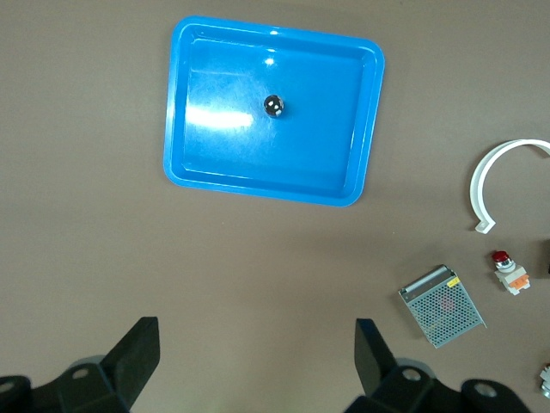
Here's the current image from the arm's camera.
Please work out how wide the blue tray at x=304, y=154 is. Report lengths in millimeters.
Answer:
~332 mm
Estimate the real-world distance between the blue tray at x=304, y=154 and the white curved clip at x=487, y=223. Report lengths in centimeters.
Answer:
~34.0 cm
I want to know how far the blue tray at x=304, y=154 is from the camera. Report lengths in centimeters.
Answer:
~57.2 cm
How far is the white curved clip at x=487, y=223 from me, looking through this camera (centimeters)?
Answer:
~57.4 cm
